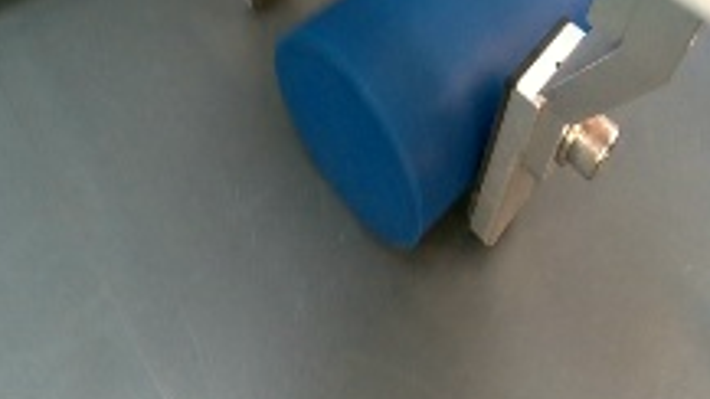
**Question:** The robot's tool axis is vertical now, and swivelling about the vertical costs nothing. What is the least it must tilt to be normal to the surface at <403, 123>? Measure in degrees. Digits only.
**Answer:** 27

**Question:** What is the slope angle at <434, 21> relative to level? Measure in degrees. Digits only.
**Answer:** 5

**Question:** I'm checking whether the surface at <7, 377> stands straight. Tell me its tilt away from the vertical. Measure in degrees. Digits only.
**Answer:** 90

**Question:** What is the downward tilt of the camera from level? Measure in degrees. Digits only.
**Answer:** 55

